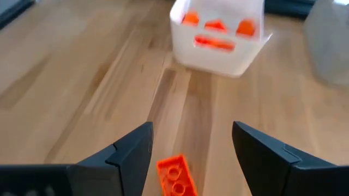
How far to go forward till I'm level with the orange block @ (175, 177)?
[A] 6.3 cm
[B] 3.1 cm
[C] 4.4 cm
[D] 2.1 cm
C

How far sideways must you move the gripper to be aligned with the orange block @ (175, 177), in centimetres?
Left: 1.3 cm.

